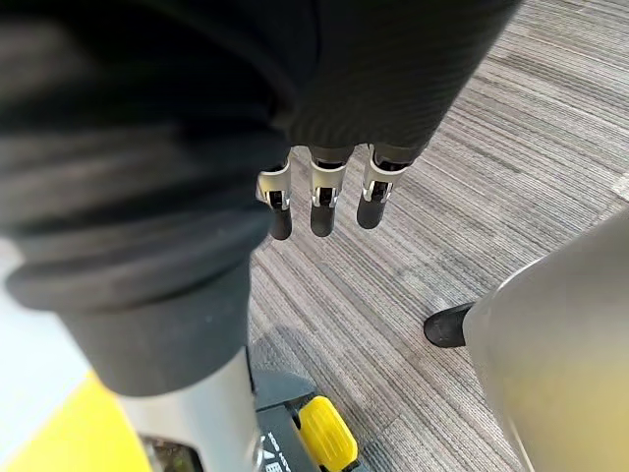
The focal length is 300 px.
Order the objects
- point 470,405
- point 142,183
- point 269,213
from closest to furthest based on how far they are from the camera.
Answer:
point 142,183 < point 269,213 < point 470,405

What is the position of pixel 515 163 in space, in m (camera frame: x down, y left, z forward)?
(-0.159, -0.395, 0.555)

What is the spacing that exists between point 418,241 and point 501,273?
0.153 m

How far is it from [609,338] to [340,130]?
0.173 m

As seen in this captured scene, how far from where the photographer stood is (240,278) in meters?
0.067

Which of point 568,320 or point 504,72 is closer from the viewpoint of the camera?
point 568,320

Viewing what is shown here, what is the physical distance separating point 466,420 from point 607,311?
1.439 ft

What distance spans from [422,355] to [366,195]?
0.481m

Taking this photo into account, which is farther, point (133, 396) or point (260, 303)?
point (260, 303)

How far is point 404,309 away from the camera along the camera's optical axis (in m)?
0.577

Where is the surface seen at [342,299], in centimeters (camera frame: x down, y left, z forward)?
(11.0, -8.1, 64.1)

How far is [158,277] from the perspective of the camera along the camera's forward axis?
0.174 feet

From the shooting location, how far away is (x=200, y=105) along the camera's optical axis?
0.046m

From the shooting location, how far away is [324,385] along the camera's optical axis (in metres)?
0.611

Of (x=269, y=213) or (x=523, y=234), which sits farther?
(x=523, y=234)

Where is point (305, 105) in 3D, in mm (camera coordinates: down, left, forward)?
(-32, 0, 66)

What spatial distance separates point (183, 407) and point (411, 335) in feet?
1.826

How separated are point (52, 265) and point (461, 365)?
0.589 meters

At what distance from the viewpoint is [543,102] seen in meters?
0.557

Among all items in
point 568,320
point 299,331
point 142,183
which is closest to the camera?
point 142,183

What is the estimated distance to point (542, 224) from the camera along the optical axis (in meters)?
0.511

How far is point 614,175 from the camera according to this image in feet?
1.568

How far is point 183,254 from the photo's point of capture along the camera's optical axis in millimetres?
54
